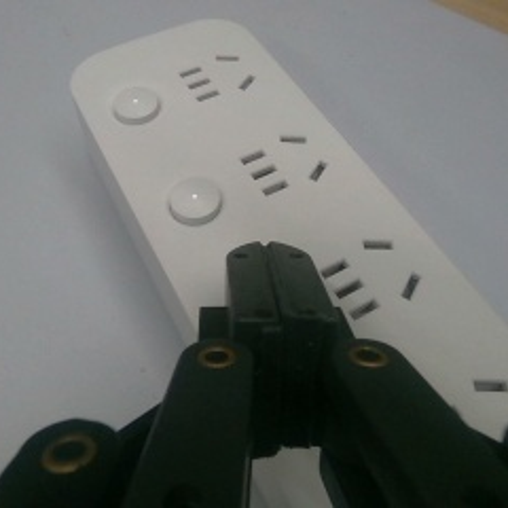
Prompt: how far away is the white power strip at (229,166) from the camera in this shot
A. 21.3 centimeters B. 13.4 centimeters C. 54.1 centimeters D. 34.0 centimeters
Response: B.

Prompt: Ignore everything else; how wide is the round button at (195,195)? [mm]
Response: 14 millimeters

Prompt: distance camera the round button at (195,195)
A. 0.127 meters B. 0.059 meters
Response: A.

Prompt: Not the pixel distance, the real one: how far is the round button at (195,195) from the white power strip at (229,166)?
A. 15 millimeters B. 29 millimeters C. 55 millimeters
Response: A.

